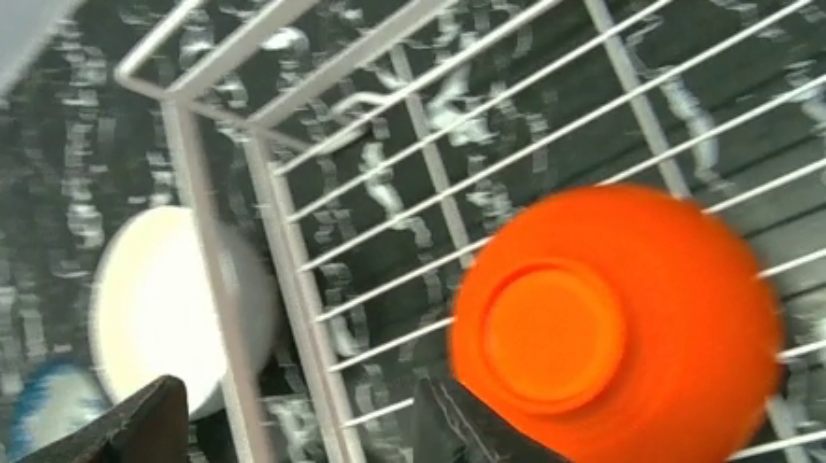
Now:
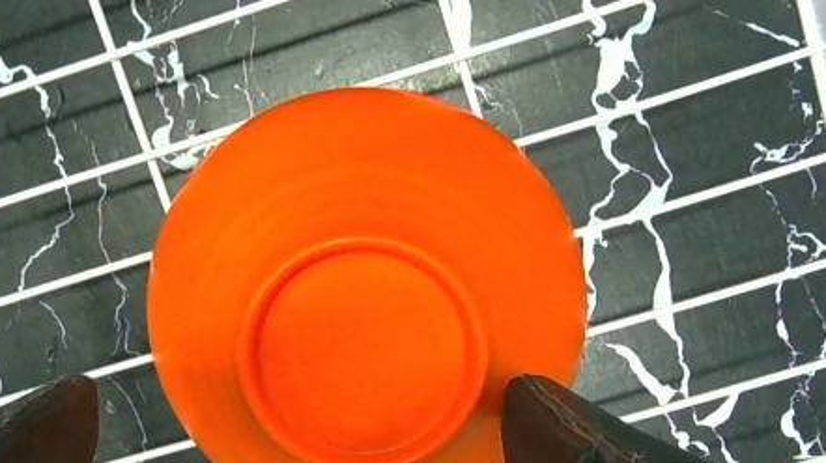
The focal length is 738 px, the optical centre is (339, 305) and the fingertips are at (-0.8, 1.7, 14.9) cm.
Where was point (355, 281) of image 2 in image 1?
[542, 287]
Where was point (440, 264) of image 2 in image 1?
[593, 272]
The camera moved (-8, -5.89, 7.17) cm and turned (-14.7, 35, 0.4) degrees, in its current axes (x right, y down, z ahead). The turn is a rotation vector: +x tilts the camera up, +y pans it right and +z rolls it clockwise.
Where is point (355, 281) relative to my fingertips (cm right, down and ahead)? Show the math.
Match in image 1: (542, 287)
Lens distortion: small
Without the rotation = (542, 287) rotated by (14.7, -35, -0.4) degrees = (71, 83)
Disparity in x = 71 - 355 = -284 px
Pixels from centre = 71 - 339 = -268 px
Depth = (focal length * move right - pixels from centre * move ahead) / disparity = (738 * (-8) - (-268) * 7.17) / (-284) = (-5904 - (-1921.56)) / (-284) = -3982.44 / (-284) = 14.0 cm
Right of the camera = (x - centre x) * depth / focal length = (355 - 339) * 14.0 / 738 = 0.3 cm
Down from the camera = (y - centre y) * depth / focal length = (281 - 305) * 14.0 / 738 = -0.5 cm
From the fingertips = (right, down, depth) - fingertips = (0.3, -0.5, 14.0) - (-0.8, 1.7, 14.9) = (1.1, -2.2, -0.9) cm
Is that point where the fingertips would close? no
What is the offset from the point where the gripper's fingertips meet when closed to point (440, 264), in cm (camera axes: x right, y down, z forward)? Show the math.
Match in image 1: (593, 272)
Lens distortion: small
Without the rotation = (593, 272) rotated by (14.7, -35, -0.4) degrees = (125, 72)
Disparity in x = 125 - 440 = -315 px
Pixels from centre = 125 - 339 = -214 px
Depth = (focal length * move right - pixels from centre * move ahead) / disparity = (738 * (-8) - (-214) * 7.17) / (-315) = (-5904 - (-1534.38)) / (-315) = -4369.62 / (-315) = 13.9 cm
Right of the camera = (x - centre x) * depth / focal length = (440 - 339) * 13.9 / 738 = 1.9 cm
Down from the camera = (y - centre y) * depth / focal length = (264 - 305) * 13.9 / 738 = -0.8 cm
From the fingertips = (right, down, depth) - fingertips = (1.9, -0.8, 13.9) - (-0.8, 1.7, 14.9) = (2.7, -2.5, -1.0) cm
Is that point where the fingertips would close? no
